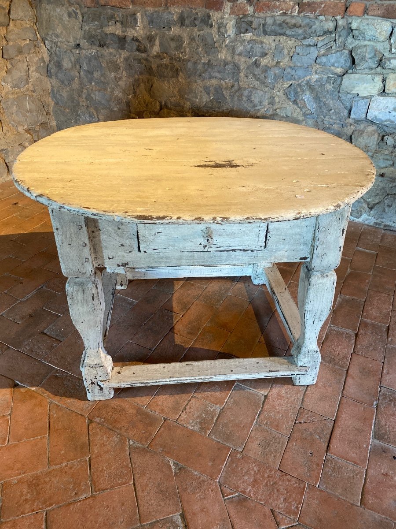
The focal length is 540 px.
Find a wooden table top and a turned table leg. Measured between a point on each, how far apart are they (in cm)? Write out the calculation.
Wooden table top: at (195, 170), depth: about 169.0 cm
Turned table leg: at (318, 291), depth: about 175.3 cm
Gap in the image plane: about 54.9 cm
Depth gap = 175.3 - 169.0 = 6.3 cm
Total distance = sqrt(gap in the image plane^2 + depth gap^2) = sqrt(54.9^2 + 6.3^2) = 55.3 cm
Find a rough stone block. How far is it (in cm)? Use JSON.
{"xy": [297, 26], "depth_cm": 273.7}
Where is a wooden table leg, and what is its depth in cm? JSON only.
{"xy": [86, 298], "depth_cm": 171.5}
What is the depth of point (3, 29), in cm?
325.9
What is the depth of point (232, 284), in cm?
256.0
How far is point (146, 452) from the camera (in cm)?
176.0
